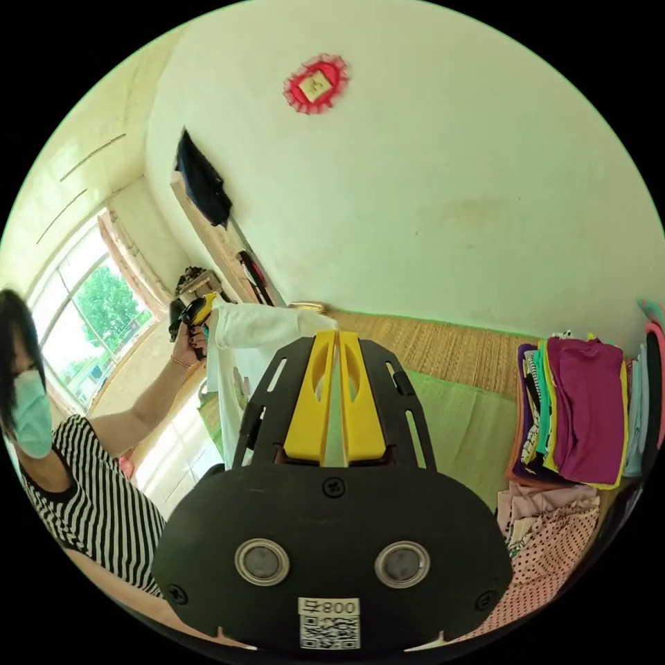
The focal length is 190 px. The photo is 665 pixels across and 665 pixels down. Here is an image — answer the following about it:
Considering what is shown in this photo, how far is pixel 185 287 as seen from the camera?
195.0 cm

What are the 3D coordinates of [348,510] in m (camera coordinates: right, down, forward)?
(0.003, 0.046, 0.039)

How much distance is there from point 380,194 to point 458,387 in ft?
2.343

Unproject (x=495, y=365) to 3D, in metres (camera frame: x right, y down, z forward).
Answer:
(0.564, 0.100, 0.540)

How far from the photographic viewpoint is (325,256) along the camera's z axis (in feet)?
3.116

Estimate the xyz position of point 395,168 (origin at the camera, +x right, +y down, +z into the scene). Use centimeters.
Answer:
(19.4, -53.9, 46.6)

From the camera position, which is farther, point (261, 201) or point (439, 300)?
point (261, 201)

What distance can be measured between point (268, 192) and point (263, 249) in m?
0.445

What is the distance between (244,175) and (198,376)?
9.880ft

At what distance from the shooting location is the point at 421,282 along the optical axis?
0.729 meters

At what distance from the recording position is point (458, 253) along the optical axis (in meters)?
0.549

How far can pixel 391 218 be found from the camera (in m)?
0.612

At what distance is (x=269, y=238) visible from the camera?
1.097m

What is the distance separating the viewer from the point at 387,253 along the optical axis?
732 mm

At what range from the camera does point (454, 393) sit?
1.810 ft

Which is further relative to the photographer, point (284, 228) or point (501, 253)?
point (284, 228)

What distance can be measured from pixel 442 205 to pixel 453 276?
259mm

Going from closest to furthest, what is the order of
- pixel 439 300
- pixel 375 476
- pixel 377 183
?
pixel 375 476 → pixel 377 183 → pixel 439 300

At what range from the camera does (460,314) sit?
70.8 centimetres

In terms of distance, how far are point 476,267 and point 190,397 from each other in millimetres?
3458

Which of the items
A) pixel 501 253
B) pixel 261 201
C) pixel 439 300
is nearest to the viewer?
pixel 501 253

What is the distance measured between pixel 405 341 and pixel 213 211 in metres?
1.412

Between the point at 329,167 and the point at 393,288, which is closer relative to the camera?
the point at 329,167
